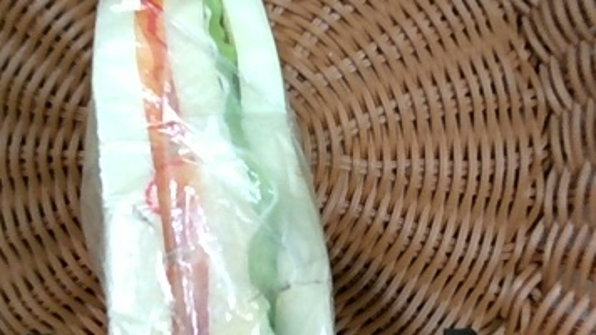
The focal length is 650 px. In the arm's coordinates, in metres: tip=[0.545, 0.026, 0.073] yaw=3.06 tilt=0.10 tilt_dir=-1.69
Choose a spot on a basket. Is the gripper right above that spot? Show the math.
Basket: pixel (508, 27)
Going straight down, the gripper lands at: (246, 311)
Offset right in the image ≈ 0.086 m
Offset up in the image ≈ 0.074 m
Image right, in the arm's axes = (cos(yaw), sin(yaw)) = (cos(3.06), sin(3.06)) = (-0.997, 0.082)
Image up, in the arm's axes = (-sin(yaw), cos(yaw)) = (-0.082, -0.997)
Move = offset right · image right + offset up · image up = 0.086 · (-0.997, 0.082) + 0.074 · (-0.082, -0.997) = (-0.092, -0.067) m
Goal = tip + move = (0.545, 0.026) + (-0.092, -0.067) = (0.453, -0.041) m
Length of the move = √((-0.092)² + (-0.067)²) = 0.114 m
Lined up (within 0.02 m)? 0.114 ≥ 0.02, so no
